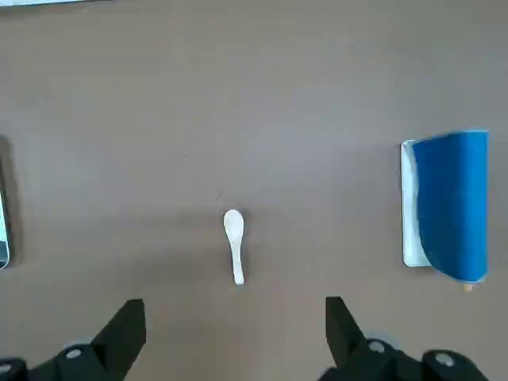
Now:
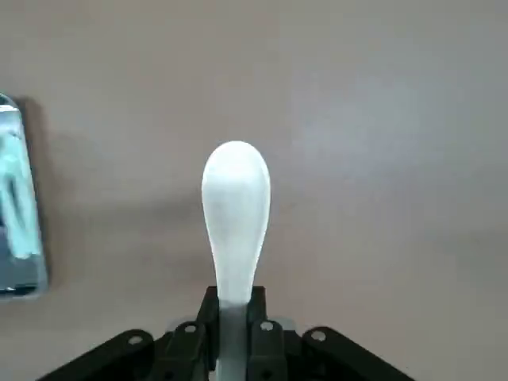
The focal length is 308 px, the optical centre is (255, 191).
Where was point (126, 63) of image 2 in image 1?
[62, 110]
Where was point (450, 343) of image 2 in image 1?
[273, 294]
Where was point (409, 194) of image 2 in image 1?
[246, 198]
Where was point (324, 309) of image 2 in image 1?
[193, 273]
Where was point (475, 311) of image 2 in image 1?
[287, 273]
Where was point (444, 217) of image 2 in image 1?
[268, 213]
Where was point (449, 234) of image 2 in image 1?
[271, 224]
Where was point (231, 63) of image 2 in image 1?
[131, 113]
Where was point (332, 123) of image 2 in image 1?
[196, 153]
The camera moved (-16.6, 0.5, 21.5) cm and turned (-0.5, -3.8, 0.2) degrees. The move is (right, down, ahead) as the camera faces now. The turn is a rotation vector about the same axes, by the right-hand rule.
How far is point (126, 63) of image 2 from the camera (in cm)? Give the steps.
Match in image 1: (62, 110)
Lens distortion: small
With the camera's turn undone = (62, 110) rotated by (0.5, 3.8, -0.2) degrees = (89, 111)
Parallax in y = 111 - 63 = 48 px
Pixels from centre = 111 - 191 = -80 px
Depth = (focal length × move down - pixels from centre × move ahead) / parallax = (308 × 0.5 - (-80) × 21.5) / 48 = (154 - (-1720)) / 48 = 1874 / 48 = 39.0 cm
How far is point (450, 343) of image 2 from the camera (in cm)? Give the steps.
Match in image 1: (273, 294)
Lens distortion: small
With the camera's turn undone = (273, 294) rotated by (0.5, 3.8, -0.2) degrees = (294, 292)
Parallax in x = 294 - 450 = -156 px
Pixels from centre = 294 - 255 = 39 px
Depth = (focal length × move right - pixels from centre × move ahead) / parallax = (308 × (-16.6) - 39 × 21.5) / (-156) = (-5112.8 - 838.5) / (-156) = -5951.3 / (-156) = 38.1 cm
